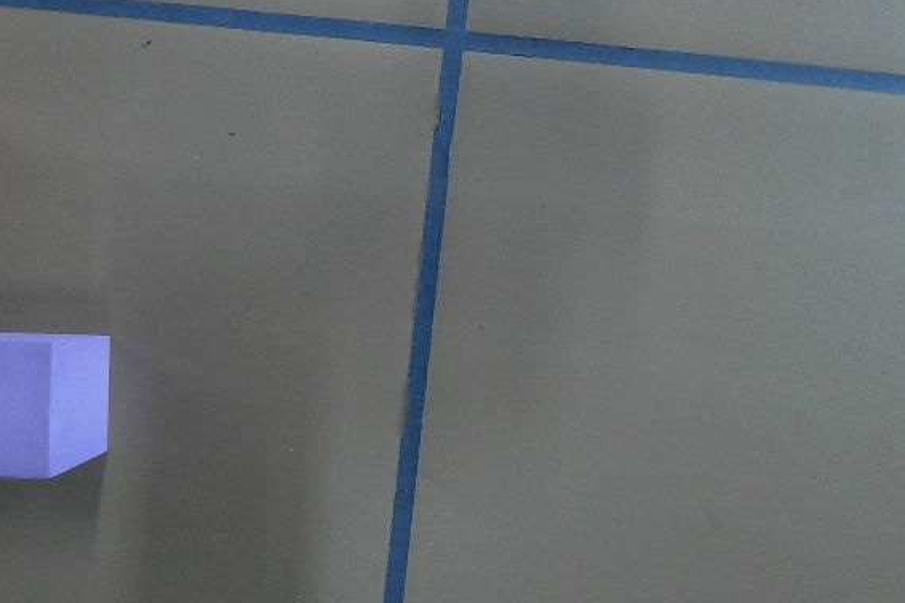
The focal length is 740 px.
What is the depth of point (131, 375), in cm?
38.2
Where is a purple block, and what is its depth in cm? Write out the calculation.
Position in the image: (11, 405)
Edges: (12, 333), (12, 479)
Size in the image = 479 - 333 = 146 px
Physical size ~ 6.3 cm
Depth = focal length * physical size / size in the image = 740 * 6.3 / 146 = 31.9 cm
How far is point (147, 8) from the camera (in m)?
0.384
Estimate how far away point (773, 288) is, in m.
0.378
